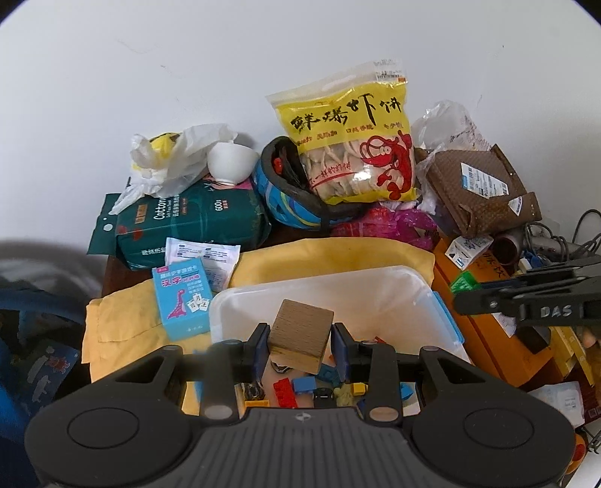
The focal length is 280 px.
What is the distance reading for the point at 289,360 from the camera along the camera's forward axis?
0.134m

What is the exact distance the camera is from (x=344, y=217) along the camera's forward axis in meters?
0.523

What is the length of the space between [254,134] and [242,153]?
11.4cm

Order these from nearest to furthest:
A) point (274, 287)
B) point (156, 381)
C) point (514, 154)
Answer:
point (156, 381) < point (274, 287) < point (514, 154)

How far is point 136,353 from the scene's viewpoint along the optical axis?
1.094 feet

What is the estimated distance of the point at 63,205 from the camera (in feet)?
1.592

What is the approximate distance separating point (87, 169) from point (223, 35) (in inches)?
15.68

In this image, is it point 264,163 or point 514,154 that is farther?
point 514,154

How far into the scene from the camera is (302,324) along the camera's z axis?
140 millimetres

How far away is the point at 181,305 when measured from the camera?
1.170 feet

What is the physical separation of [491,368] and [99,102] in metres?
0.875

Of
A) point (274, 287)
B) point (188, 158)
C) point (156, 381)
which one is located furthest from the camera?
point (188, 158)

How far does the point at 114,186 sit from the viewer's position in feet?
1.673

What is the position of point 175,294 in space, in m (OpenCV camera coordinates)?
(-0.175, 0.038, 0.364)

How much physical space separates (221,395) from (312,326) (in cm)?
7.7

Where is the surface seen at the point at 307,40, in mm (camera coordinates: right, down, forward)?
(12, -422, 394)

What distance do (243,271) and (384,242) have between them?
25.0cm

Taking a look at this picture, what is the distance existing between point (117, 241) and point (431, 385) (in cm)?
48.8

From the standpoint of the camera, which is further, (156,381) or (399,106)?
(399,106)

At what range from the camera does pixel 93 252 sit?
40.2cm

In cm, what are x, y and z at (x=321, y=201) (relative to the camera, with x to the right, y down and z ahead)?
(3.8, -11.7, 48.8)

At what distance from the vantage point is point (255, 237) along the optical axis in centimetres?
49.5

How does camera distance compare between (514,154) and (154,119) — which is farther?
(514,154)
